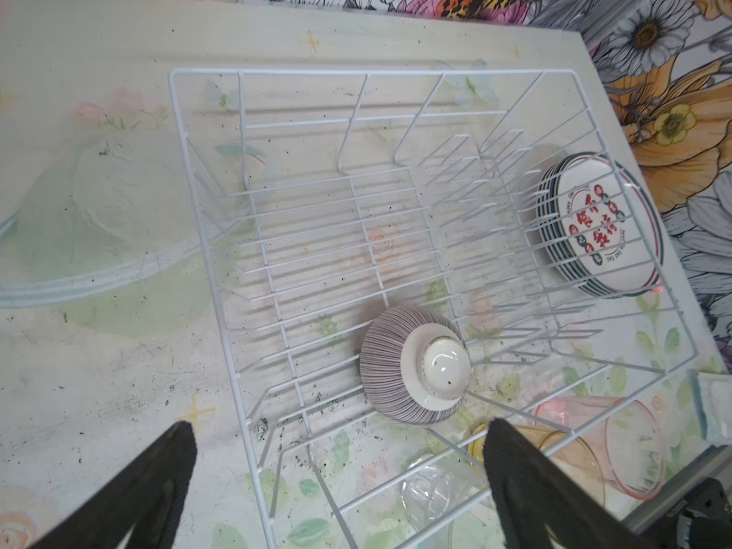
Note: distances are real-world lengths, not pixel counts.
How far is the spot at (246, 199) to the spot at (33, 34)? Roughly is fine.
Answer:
25 cm.
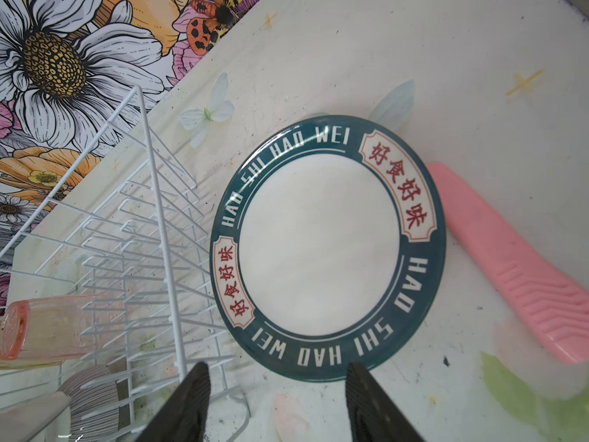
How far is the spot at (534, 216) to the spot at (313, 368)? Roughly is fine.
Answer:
18 cm.
